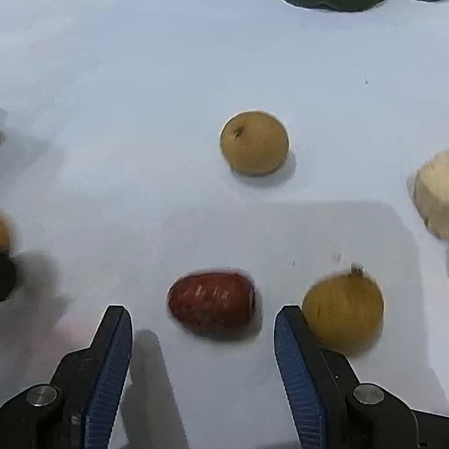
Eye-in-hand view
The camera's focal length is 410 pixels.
How broad is the dark red wrinkled date near (x=205, y=299)?
Options: 0.02 m | 0.04 m
Answer:
0.02 m
From the image, estimate how long the dark red wrinkled date near (x=205, y=299) really is. Answer in m. Roughly is fine.
Answer:
0.03 m.
How far does the dark red wrinkled date near (x=205, y=299) lie from the point of view of this shot?
Options: 0.22 m | 0.12 m
Answer:
0.12 m
